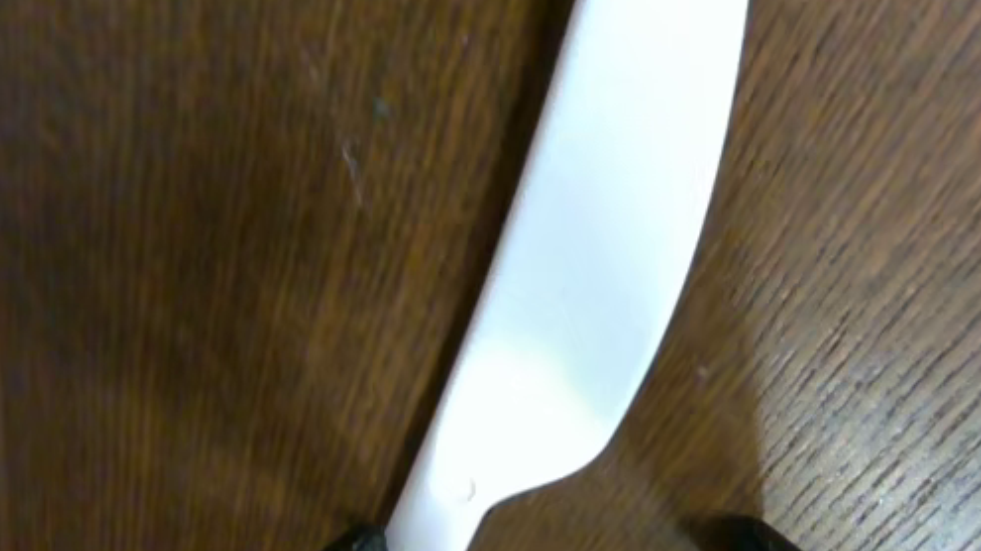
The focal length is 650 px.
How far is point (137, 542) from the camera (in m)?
0.111
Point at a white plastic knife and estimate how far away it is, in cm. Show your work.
Position in the image: (585, 310)
Opposite edges: (479, 296), (653, 358)
Span in the image = sqrt((653 - 479)**2 + (358 - 296)**2) = 185 px
Real span ~ 2.3 cm
Distance from the camera = focal length * real span / span in the image = 650 * 2.3 / 185 = 8.1 cm
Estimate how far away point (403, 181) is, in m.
0.074
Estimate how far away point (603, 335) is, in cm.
8.1
